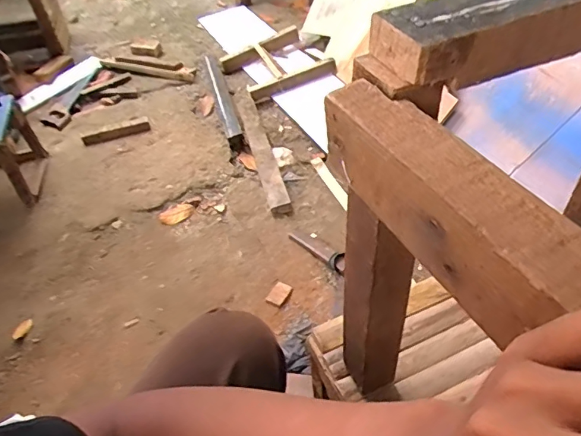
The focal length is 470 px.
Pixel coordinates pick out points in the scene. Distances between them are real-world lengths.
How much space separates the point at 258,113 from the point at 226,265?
2.172 feet

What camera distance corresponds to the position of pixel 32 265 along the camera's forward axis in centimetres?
124.2

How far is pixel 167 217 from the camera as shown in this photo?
53.61 inches

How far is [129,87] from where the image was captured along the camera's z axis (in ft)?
6.011

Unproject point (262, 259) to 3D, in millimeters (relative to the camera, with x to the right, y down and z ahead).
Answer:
(-71, 105, 1205)

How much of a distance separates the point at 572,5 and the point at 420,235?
6.49 inches

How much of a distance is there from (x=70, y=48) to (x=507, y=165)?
5.967ft

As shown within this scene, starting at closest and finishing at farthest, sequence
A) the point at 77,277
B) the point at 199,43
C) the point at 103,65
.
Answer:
1. the point at 77,277
2. the point at 103,65
3. the point at 199,43

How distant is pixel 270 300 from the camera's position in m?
1.124

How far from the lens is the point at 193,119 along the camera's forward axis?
1.700 m

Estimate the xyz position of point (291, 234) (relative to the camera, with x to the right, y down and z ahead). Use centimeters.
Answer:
(0.2, 4.5, 125.6)

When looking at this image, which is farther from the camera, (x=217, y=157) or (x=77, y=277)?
(x=217, y=157)

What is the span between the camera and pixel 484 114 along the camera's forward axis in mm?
1334

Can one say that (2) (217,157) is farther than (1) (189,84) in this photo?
No

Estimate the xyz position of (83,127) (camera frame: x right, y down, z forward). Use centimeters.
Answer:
(-71.7, -31.4, 163.4)

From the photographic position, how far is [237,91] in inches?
72.04

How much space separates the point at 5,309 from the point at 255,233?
2.112 feet

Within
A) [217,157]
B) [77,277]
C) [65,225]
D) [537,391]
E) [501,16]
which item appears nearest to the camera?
[537,391]

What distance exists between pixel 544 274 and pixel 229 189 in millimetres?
1280

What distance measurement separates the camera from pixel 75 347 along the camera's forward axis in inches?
42.53

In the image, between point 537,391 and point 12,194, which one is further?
point 12,194

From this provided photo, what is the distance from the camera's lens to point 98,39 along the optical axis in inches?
83.00

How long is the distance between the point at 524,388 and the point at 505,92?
1.323 meters
